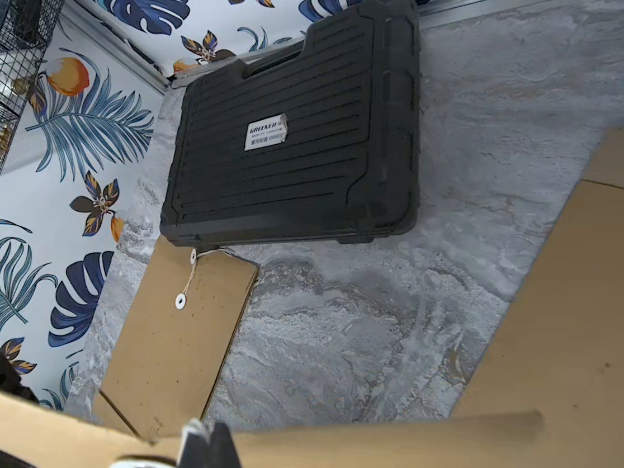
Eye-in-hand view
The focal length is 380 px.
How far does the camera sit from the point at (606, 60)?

0.44 metres

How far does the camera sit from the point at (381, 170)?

0.42 metres

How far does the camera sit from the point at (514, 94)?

0.47 metres

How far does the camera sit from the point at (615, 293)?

0.38 metres

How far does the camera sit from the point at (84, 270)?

0.71 metres

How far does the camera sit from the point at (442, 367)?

0.41 metres

